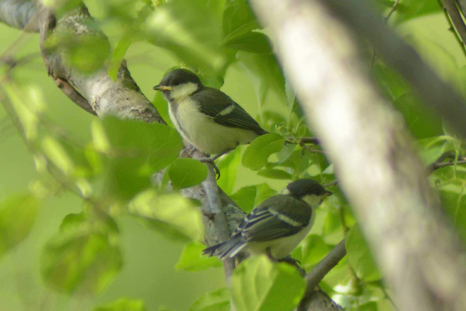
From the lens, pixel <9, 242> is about 431 mm away.
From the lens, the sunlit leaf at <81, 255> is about 445 mm away.
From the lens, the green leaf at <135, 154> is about 468 mm away.
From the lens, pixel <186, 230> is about 452 mm away.
